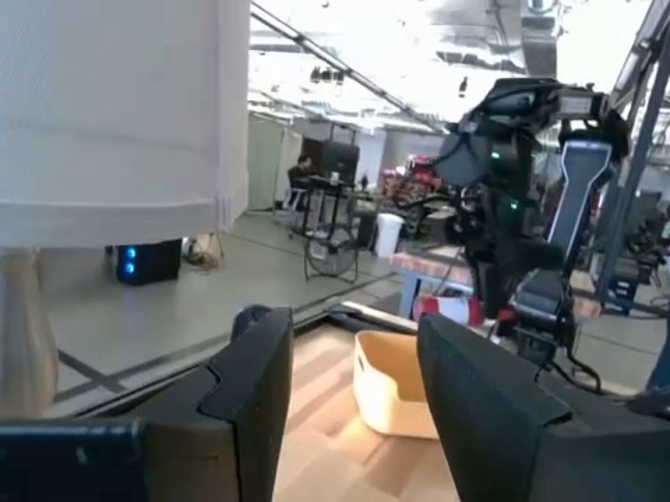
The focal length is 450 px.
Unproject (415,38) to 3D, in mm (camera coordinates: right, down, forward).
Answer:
(802, -2139, 4561)

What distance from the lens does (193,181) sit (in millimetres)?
200

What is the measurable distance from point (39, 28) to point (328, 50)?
17.662 ft

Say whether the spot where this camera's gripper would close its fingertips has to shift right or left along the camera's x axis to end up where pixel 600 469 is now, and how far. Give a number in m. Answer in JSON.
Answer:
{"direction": "right", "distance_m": 0.021}

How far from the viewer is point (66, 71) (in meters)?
0.154

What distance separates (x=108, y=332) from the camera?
8.448 feet

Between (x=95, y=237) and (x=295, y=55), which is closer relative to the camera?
(x=95, y=237)

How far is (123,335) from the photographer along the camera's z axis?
8.511ft

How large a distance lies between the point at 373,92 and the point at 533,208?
16.449 ft

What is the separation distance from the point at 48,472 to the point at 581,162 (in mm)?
762

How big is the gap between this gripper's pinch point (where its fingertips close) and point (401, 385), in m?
0.568

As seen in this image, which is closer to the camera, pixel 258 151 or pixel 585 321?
pixel 585 321

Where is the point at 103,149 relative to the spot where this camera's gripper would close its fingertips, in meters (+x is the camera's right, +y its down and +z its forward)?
(-0.094, -0.058, 0.057)

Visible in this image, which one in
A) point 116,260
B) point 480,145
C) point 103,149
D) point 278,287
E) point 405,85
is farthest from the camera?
point 405,85

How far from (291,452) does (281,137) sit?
16.863 ft

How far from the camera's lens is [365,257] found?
5260 millimetres

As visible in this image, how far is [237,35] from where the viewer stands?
21.8 centimetres

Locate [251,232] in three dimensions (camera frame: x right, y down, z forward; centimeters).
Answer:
(-105.3, -23.8, 569.7)

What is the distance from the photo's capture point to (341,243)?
5076 mm

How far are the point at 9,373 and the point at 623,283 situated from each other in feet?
7.691

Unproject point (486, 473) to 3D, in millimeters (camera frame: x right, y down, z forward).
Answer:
(25, 36, 74)

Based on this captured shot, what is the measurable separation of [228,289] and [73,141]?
12.269 feet

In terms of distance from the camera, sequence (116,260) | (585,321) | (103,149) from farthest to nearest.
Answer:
(116,260) > (585,321) > (103,149)

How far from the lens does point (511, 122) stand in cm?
50.5

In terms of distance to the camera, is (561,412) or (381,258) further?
(381,258)

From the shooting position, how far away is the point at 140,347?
8.118ft

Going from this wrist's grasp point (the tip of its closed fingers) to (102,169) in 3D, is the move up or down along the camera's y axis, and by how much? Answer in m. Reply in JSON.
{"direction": "up", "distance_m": 0.051}
